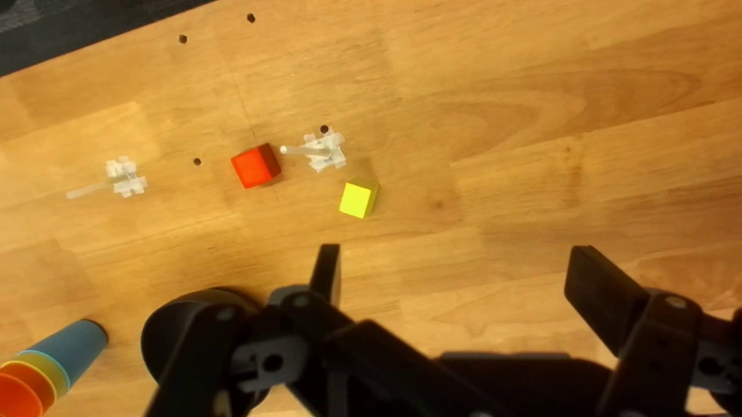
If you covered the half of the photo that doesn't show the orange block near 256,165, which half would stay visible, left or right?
left
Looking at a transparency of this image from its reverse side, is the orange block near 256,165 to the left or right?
right
